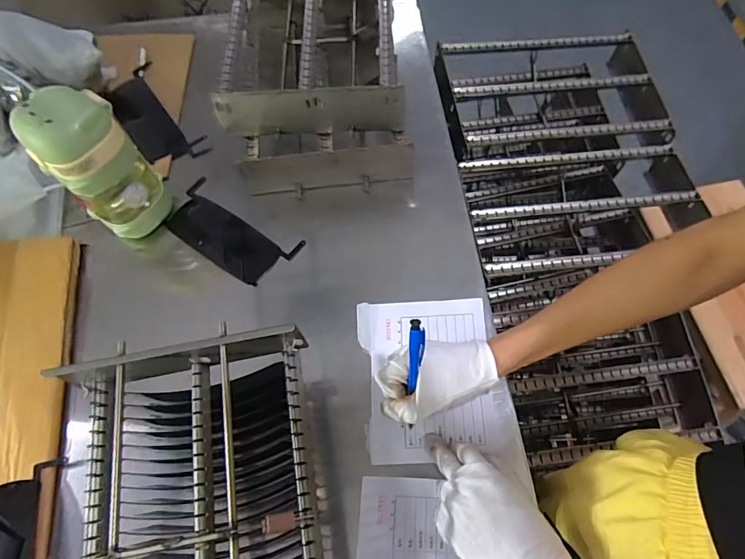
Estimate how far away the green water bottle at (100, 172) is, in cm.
47.8
